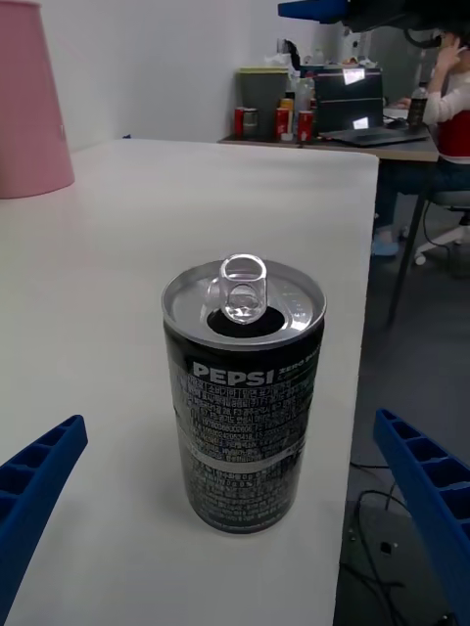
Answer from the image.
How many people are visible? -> One person
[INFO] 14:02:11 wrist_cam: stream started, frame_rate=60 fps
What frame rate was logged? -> 60 fps
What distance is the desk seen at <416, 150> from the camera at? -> Depth: 142.3 centimeters.
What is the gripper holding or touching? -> The gripper isn't holding or touching anything.
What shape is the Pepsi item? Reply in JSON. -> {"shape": "cylinder"}
